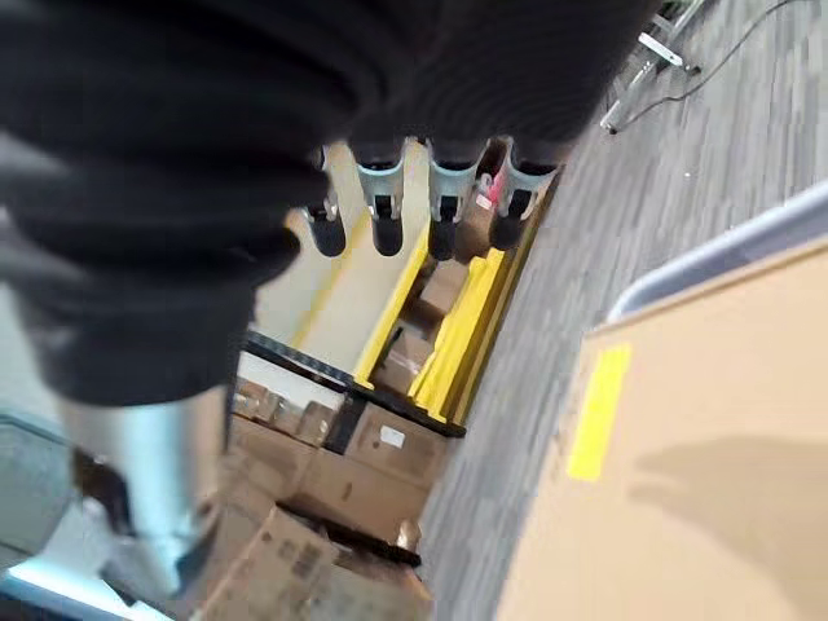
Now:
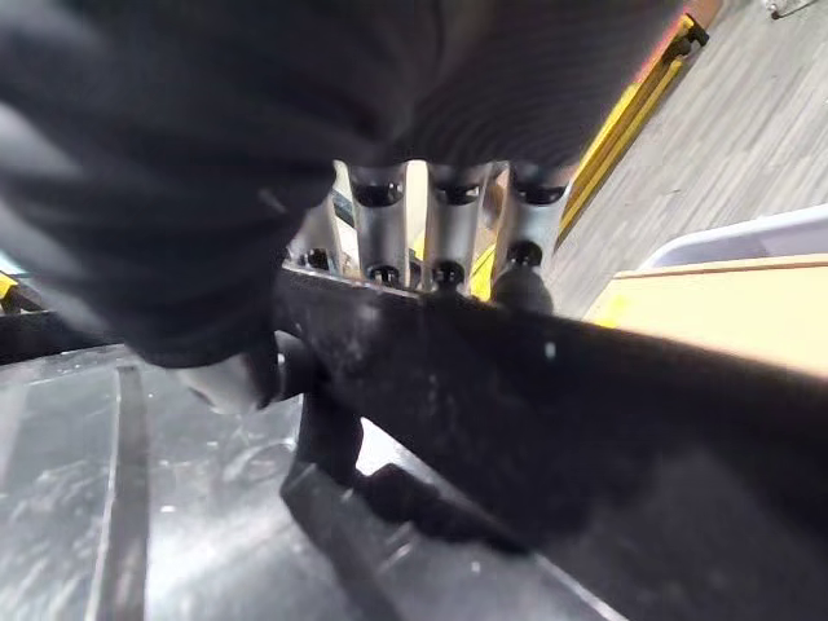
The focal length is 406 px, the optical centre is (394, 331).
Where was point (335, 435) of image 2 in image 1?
out of view
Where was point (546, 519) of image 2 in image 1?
out of view
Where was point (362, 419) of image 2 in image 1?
out of view
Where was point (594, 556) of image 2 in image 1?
out of view
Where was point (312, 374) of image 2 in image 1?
out of view
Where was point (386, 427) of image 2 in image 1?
out of view
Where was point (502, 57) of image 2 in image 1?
on the gripper
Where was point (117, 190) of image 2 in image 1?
on the gripper
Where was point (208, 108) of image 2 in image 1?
on the gripper
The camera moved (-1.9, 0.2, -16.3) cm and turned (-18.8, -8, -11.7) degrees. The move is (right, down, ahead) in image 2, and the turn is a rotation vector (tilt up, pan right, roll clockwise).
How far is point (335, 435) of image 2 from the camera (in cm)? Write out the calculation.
In image 1: out of view, so can't triangulate
Estimated depth ≈ 11.9 cm
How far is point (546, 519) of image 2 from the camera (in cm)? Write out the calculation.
In image 1: out of view, so can't triangulate
Estimated depth ≈ 7.3 cm
